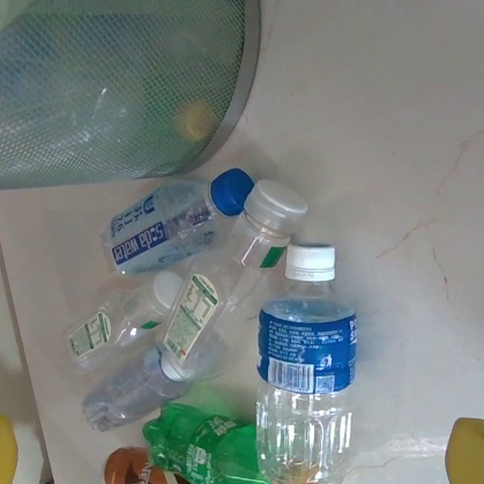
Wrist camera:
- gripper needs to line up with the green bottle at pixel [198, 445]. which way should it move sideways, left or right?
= left
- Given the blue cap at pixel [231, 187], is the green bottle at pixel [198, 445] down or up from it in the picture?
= down
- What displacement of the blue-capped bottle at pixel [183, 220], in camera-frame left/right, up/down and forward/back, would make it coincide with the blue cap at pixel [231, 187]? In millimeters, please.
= 36 to the right, 20 up and 22 back
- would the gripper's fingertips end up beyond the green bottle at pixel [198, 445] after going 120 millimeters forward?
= No
